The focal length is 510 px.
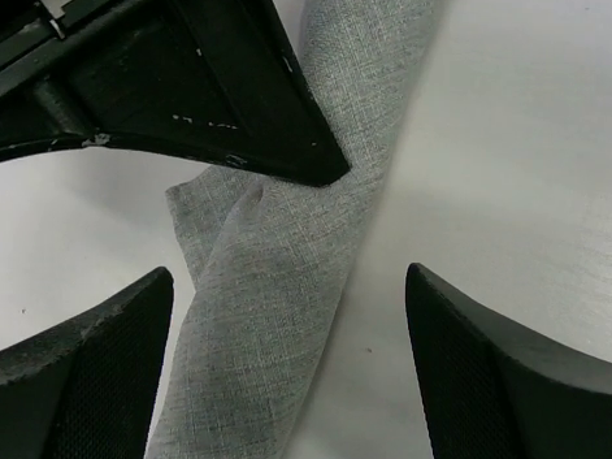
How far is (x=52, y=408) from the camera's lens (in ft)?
0.25

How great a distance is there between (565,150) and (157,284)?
0.13 metres

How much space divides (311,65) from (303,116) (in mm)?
37

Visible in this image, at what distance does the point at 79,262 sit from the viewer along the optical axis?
0.26m

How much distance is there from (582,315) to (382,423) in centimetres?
7.1

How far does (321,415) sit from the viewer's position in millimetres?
182

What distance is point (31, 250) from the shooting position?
27.7 centimetres

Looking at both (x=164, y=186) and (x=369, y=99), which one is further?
(x=164, y=186)

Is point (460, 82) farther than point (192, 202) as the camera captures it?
No

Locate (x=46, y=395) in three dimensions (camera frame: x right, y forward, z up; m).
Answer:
(-0.038, 0.074, -0.024)

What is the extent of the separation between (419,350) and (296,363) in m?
0.05

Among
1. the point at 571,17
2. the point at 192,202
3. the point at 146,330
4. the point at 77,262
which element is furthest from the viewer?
the point at 77,262

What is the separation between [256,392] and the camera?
17.3 centimetres

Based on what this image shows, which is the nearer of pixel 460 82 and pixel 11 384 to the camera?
pixel 11 384

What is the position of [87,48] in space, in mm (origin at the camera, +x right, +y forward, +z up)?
(-51, 116, 42)

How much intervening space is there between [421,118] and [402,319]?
0.07m

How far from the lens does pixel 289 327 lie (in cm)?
17.4

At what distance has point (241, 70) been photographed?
13.7cm

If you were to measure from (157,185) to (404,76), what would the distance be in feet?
0.42

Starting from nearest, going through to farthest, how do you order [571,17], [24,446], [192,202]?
1. [24,446]
2. [571,17]
3. [192,202]

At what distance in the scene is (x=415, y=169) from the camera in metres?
0.18

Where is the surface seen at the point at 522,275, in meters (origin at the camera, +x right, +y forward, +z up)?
(0.068, 0.162, -0.014)

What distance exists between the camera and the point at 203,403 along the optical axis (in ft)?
0.57
